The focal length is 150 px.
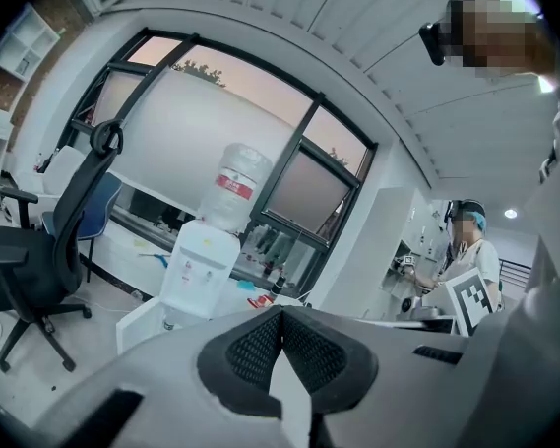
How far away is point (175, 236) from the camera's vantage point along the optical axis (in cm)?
145.3

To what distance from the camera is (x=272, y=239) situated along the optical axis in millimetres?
1680

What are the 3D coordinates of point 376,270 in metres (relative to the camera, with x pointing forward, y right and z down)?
(1.029, 0.770, 0.362)

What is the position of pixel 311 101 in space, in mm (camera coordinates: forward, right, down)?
(1463, 362, -1435)

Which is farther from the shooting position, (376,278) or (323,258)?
(323,258)

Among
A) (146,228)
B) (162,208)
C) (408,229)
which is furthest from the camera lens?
(162,208)

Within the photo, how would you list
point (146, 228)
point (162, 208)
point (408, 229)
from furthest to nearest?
point (162, 208)
point (146, 228)
point (408, 229)

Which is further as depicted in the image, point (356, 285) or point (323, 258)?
point (323, 258)

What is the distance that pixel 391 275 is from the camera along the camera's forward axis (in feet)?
3.455

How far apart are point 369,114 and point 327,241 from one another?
1599mm

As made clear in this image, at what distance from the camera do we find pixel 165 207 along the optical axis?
1.378 meters

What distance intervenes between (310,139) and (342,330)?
180.6 centimetres

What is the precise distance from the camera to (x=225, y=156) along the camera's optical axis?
723 millimetres

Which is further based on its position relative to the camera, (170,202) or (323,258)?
(323,258)

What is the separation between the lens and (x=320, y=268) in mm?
1595

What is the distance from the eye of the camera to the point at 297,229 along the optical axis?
58.63 inches

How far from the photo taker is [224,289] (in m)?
1.147

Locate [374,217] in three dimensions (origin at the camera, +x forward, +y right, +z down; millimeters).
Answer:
(1295, 910, -75)

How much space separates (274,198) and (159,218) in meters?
1.275

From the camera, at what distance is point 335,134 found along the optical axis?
5.329ft

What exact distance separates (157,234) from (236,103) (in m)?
1.523

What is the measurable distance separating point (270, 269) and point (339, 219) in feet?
3.322

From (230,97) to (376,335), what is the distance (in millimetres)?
1882
